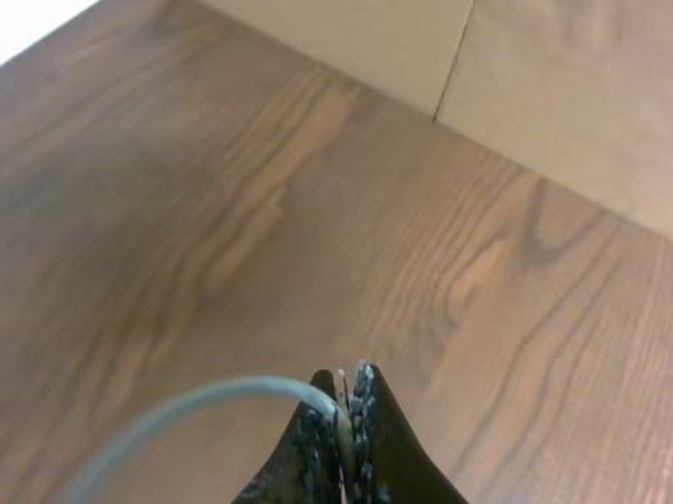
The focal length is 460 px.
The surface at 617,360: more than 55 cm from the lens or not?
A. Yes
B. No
B
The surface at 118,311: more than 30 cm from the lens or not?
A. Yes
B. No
A
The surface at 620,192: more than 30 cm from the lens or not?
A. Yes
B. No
A
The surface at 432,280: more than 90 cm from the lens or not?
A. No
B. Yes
A
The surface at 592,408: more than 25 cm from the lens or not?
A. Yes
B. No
A
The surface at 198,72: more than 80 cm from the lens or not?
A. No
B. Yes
A
